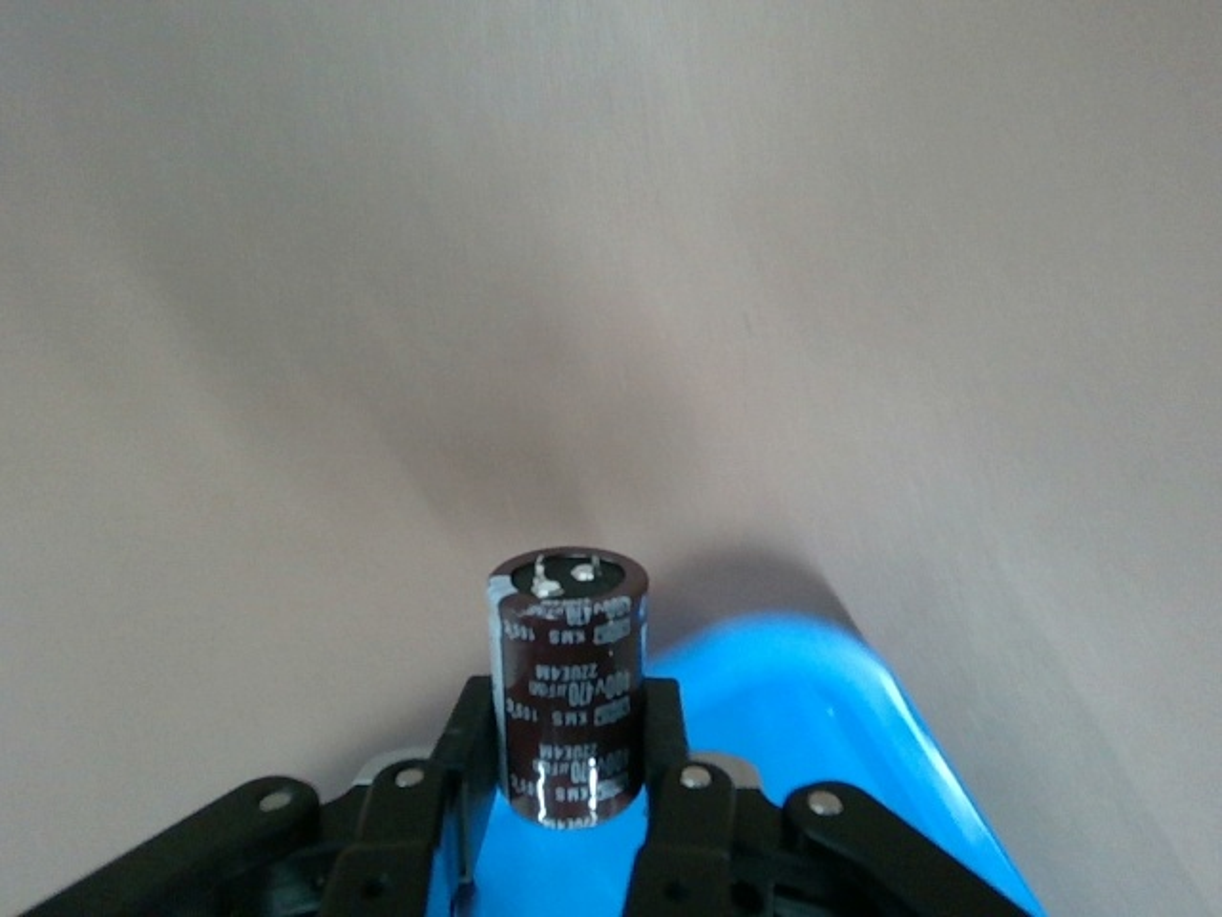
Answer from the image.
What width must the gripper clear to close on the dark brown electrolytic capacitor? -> 1.1 in.
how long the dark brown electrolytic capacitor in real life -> 2.1 in.
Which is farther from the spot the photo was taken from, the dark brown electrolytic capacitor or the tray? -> The tray.
